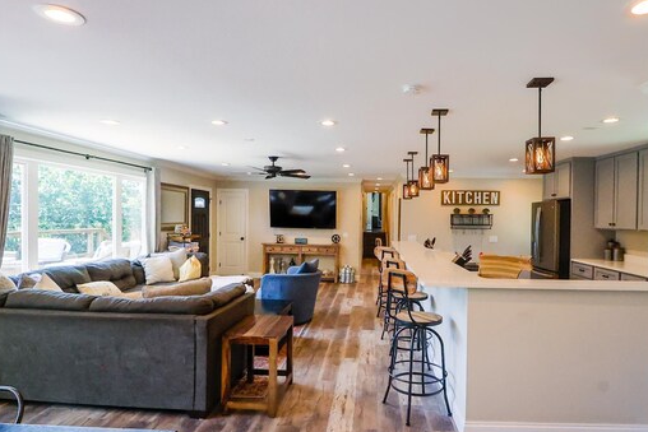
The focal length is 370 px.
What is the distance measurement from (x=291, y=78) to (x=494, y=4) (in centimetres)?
131

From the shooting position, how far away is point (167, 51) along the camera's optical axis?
2135mm

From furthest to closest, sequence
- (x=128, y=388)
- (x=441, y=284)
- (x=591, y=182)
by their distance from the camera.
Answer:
(x=591, y=182) → (x=128, y=388) → (x=441, y=284)

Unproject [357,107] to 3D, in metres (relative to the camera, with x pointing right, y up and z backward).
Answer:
(0.28, 0.87, -3.03)

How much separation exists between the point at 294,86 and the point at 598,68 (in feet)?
6.16

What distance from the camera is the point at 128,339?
2.77 m

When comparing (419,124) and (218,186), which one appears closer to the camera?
(419,124)

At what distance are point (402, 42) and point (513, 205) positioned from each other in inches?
238

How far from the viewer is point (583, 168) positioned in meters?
4.93

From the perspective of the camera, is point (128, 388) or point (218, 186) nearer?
point (128, 388)

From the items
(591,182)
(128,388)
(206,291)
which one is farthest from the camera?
(591,182)

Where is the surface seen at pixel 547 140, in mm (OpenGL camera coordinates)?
(1455, 488, -2317)

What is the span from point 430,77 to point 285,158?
3762 millimetres

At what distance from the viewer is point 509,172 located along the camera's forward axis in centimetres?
674

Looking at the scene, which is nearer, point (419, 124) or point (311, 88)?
point (311, 88)

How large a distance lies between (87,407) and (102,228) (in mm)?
3276

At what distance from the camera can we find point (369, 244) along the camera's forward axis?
39.0 feet

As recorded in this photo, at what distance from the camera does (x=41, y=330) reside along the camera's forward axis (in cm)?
288

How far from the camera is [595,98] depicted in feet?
8.51

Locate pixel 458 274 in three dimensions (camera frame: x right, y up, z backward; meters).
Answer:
(1.02, -0.44, -2.71)

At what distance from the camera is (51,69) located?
2.49 meters

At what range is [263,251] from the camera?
8433 mm

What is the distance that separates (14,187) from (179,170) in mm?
3118
